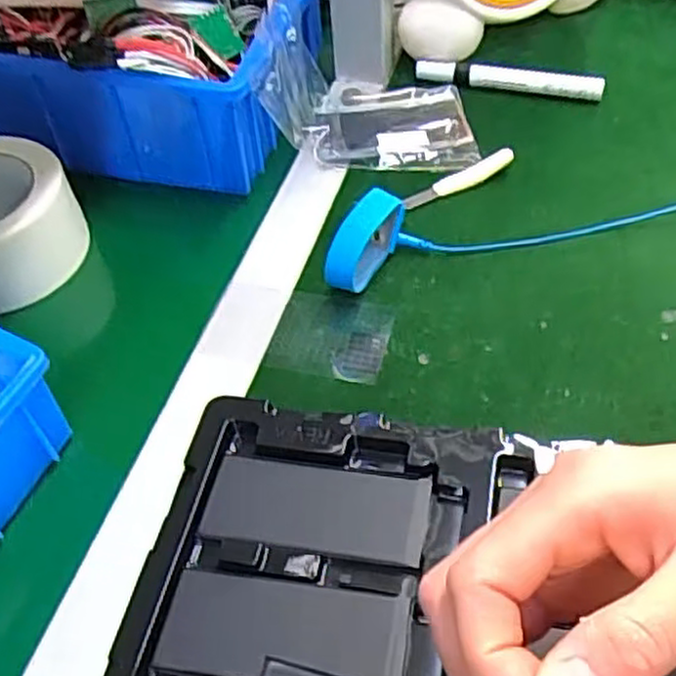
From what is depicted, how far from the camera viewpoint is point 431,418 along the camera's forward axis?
15.58 inches

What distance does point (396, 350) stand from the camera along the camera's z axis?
0.43 meters

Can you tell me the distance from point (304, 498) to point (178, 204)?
280 mm

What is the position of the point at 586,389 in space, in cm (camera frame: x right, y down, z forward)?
(13.6, 2.8, 40.1)

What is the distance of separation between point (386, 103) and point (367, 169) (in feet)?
0.27

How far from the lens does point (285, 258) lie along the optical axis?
48.5 cm

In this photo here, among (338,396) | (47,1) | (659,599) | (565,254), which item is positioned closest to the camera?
(659,599)

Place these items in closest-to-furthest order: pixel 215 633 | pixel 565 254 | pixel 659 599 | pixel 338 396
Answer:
pixel 659 599, pixel 215 633, pixel 338 396, pixel 565 254

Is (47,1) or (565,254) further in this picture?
(47,1)

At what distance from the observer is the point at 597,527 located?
0.611 feet

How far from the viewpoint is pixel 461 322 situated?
17.26 inches

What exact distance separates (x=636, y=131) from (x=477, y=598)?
1.522 feet

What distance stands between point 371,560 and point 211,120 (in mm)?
305

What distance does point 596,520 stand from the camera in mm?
186

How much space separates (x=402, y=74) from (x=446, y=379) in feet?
0.98

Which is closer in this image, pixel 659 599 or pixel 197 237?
pixel 659 599

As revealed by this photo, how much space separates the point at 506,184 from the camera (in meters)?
0.52

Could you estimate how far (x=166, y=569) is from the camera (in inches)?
12.38

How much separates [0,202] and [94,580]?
10.85 inches

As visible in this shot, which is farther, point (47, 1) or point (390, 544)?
point (47, 1)

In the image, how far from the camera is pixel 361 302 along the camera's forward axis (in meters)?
0.45

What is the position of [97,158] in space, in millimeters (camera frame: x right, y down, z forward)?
(-165, -122, 538)

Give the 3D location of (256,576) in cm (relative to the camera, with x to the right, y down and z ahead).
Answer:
(-3.5, 10.2, 30.9)
